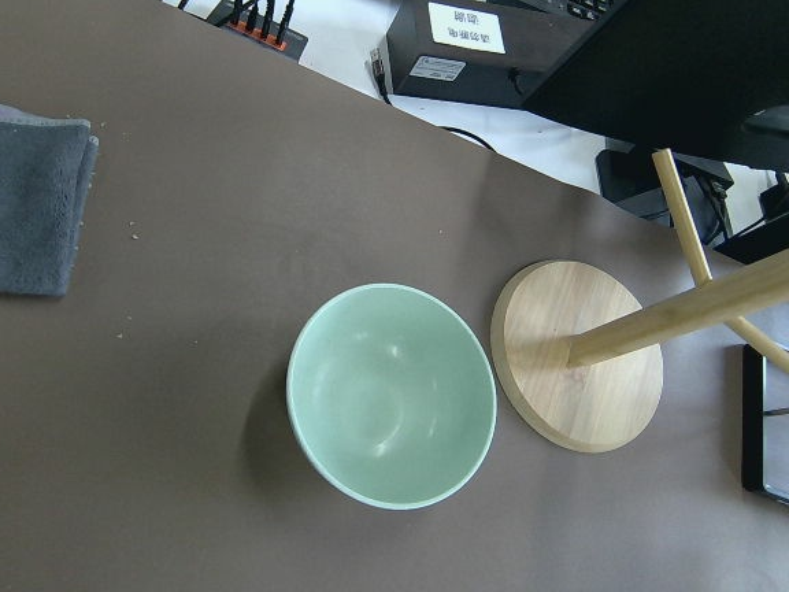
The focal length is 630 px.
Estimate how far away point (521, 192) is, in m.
0.537
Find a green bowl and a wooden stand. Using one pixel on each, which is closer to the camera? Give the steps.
Green bowl: pixel (392, 396), depth ≈ 42.2 cm
Wooden stand: pixel (574, 341), depth ≈ 48.0 cm
Compare the depths: 42.2 < 48.0
Closer: green bowl
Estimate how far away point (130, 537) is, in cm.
35.7
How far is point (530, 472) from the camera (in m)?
0.448
